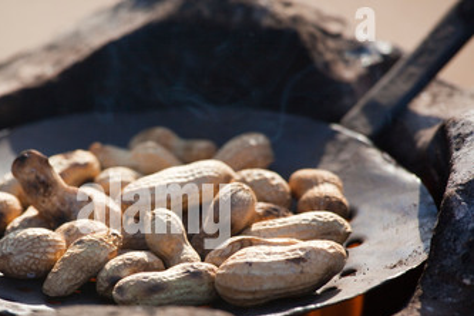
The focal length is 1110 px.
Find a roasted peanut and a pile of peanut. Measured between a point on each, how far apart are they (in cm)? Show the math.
Roasted peanut: at (278, 271), depth: about 31.1 cm
Pile of peanut: at (171, 255), depth: about 33.1 cm
Offset across the image: about 3.0 cm
Depth offset = 33.1 - 31.1 = 2.0 cm
Total distance = sqrt(offset across the image^2 + depth offset^2) = sqrt(3.0^2 + 2.0^2) = 3.6 cm
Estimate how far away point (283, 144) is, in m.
0.40
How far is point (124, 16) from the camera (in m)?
0.44
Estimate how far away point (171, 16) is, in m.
0.42
